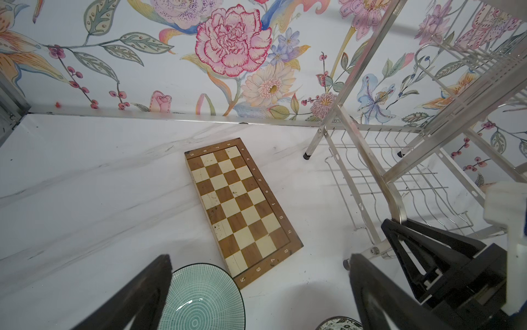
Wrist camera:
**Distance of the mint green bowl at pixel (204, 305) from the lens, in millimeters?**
246

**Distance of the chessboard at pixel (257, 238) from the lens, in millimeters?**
292

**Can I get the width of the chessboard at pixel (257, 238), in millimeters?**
120

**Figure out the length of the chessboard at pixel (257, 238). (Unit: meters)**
0.238

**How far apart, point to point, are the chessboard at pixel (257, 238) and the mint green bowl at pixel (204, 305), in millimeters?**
105

